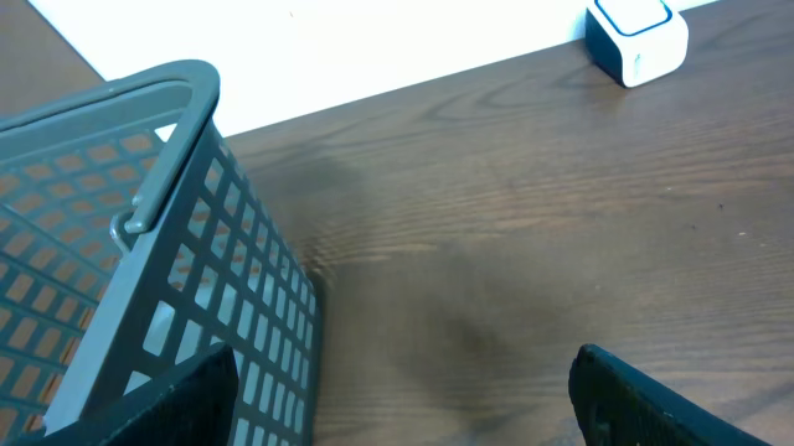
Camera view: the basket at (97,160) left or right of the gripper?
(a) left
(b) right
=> a
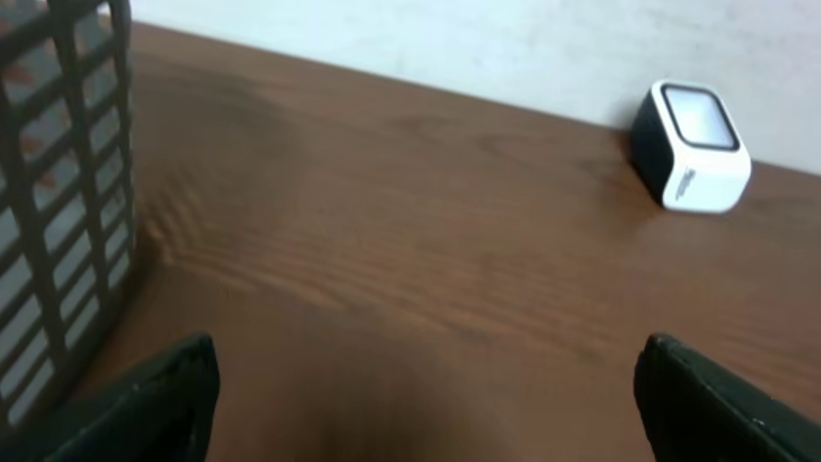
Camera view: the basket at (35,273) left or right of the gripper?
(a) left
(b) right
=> a
